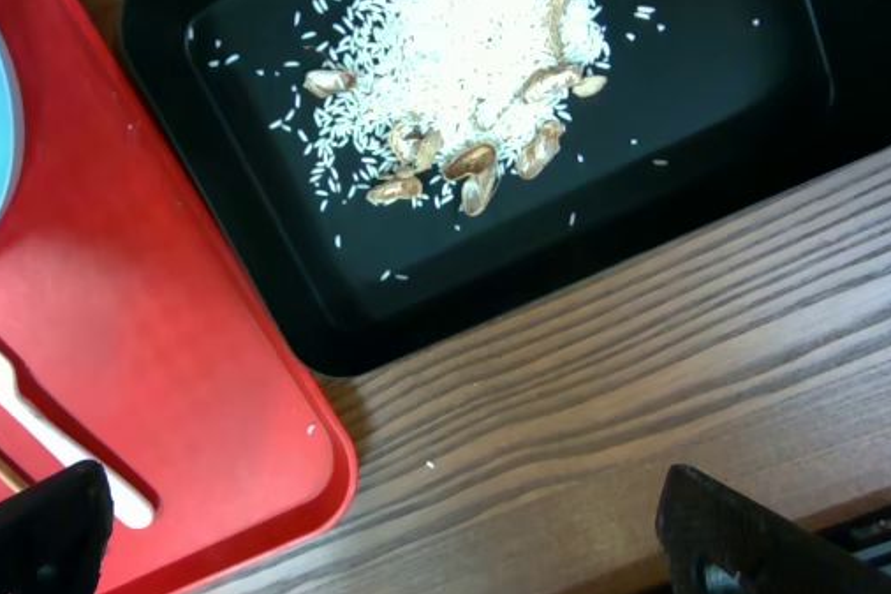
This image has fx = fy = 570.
Question: Work out how the tool tip must move in its own frame to touch the black tray at (763, 103).
Answer: The fingertips will meet the black tray at (763, 103) after a gripper-frame move of 16.5 centimeters right, 3.9 centimeters up and 18.7 centimeters forward.

Question: How far apart sideways are the gripper tips and the red tray at (104, 284), and in what direction?
Answer: I need to move sideways to line up with the red tray at (104, 284), and the move is 14.8 centimeters left.

Question: distance camera the red tray at (104, 284)
Answer: From where the picture was taken, the red tray at (104, 284) is about 29.9 centimeters away.

